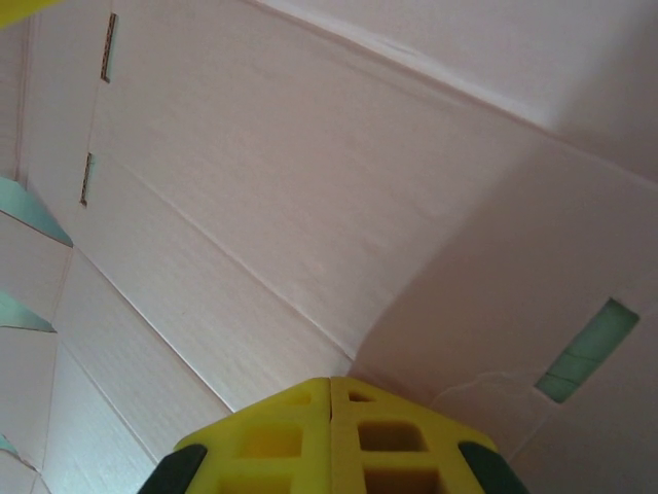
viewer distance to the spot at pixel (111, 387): 154 millimetres
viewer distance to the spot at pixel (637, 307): 61 millimetres
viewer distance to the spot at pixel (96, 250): 146 millimetres
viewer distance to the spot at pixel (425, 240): 78 millimetres
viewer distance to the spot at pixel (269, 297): 103 millimetres
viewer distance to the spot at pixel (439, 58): 72 millimetres
